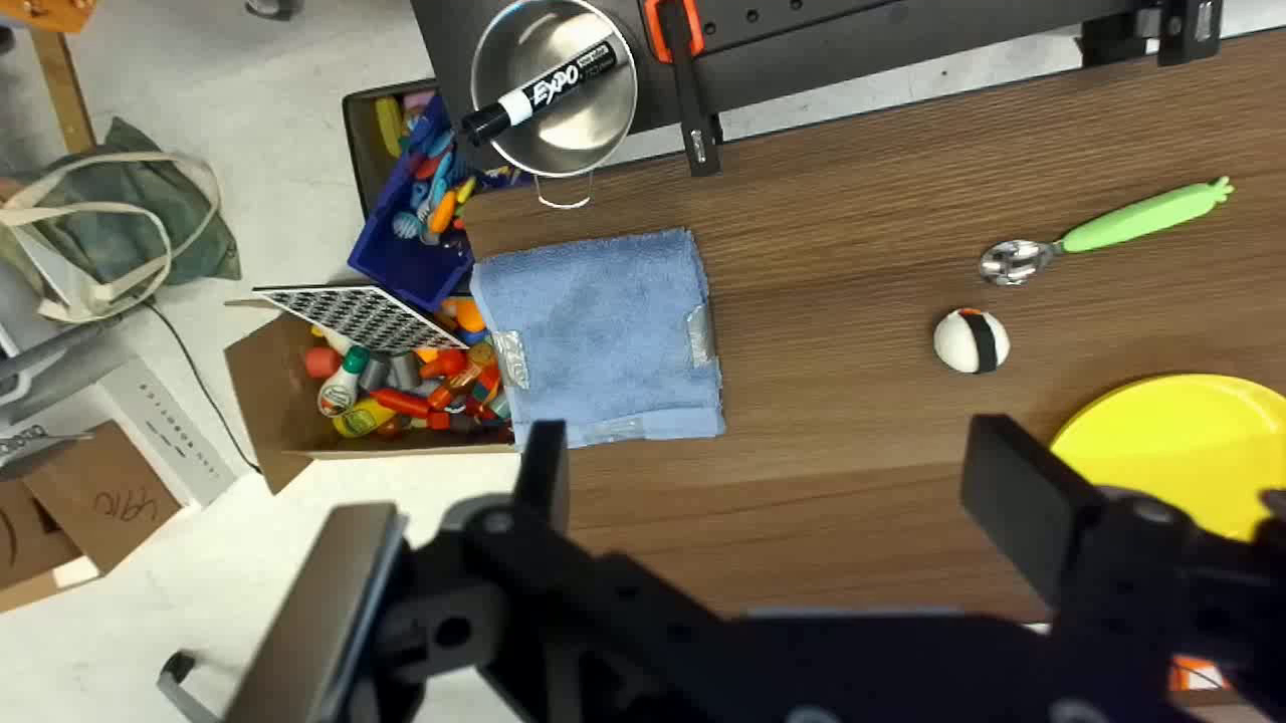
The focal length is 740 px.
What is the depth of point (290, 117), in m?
1.42
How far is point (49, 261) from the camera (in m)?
1.31
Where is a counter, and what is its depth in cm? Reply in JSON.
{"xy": [833, 231], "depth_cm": 52.6}
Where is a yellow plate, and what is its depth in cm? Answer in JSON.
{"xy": [1196, 432], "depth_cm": 53.8}
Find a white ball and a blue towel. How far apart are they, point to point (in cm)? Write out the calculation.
White ball: pixel (966, 342), depth: about 52.3 cm
Blue towel: pixel (603, 340), depth: about 57.1 cm
Gap across the image: about 26.0 cm
Depth gap = 57.1 - 52.3 = 4.8 cm
Total distance = sqrt(gap across the image^2 + depth gap^2) = sqrt(26.0^2 + 4.8^2) = 26.4 cm
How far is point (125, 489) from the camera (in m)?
1.63
